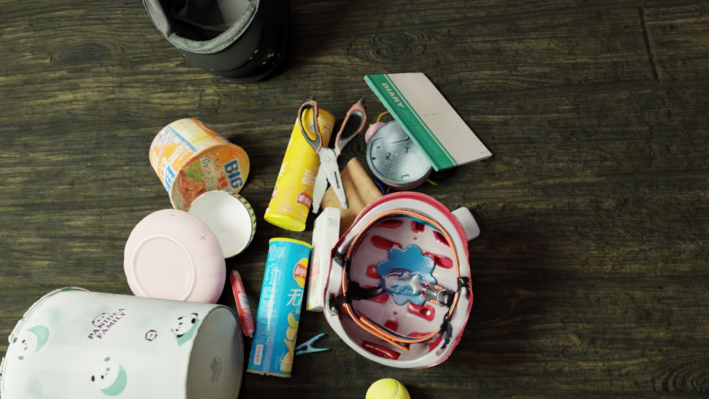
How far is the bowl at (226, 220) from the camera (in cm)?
87.1
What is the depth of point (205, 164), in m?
0.83
